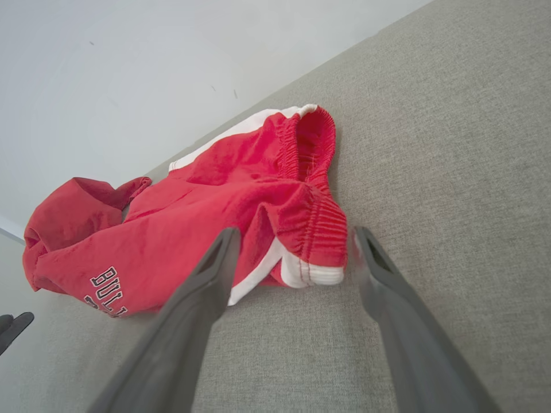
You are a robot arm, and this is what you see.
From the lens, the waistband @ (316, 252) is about 129 mm away.
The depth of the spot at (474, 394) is 49 mm.
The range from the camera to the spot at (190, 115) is 672 mm.
